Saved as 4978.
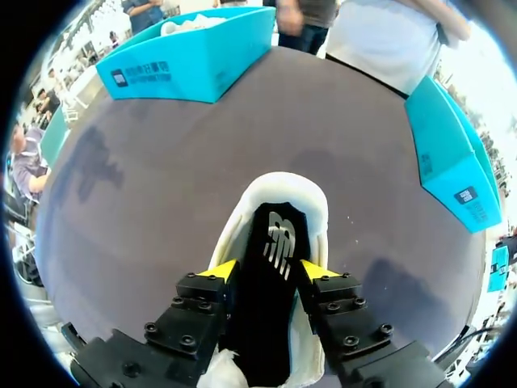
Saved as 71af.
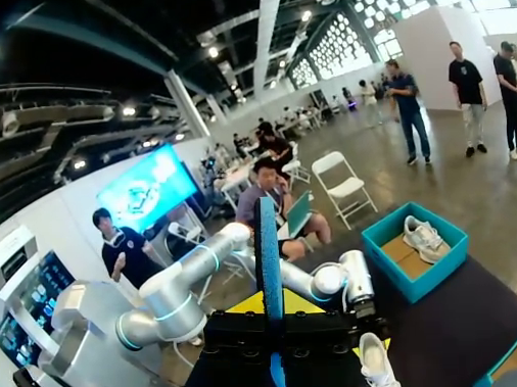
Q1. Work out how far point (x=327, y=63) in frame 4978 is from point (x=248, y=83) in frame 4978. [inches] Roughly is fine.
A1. Approx. 10 inches

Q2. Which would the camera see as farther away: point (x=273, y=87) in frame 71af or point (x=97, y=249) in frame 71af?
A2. Point (x=273, y=87) in frame 71af

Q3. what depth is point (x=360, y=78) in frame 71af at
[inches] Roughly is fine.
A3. Approx. 245 inches

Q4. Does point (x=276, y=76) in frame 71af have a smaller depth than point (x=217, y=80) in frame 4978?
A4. No

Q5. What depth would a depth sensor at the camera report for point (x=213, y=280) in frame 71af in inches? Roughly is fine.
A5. Approx. 115 inches

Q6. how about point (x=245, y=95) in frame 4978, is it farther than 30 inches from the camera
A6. No

